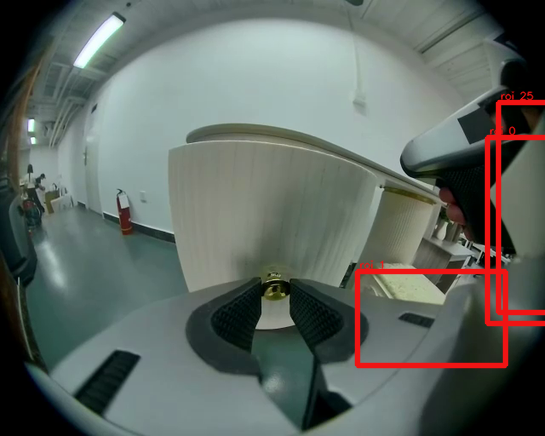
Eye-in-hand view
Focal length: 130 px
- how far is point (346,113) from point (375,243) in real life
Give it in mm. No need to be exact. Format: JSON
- {"value_mm": 832}
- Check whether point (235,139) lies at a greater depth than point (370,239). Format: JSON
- {"value": false}
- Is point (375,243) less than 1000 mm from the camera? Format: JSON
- {"value": true}
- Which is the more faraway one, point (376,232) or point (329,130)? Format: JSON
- {"value": "point (329,130)"}
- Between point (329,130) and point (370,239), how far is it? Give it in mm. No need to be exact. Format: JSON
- {"value_mm": 708}
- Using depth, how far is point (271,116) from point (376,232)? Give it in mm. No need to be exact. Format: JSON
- {"value_mm": 912}
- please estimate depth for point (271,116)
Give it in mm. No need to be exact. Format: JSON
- {"value_mm": 685}
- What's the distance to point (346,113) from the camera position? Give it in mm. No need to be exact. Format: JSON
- {"value_mm": 650}
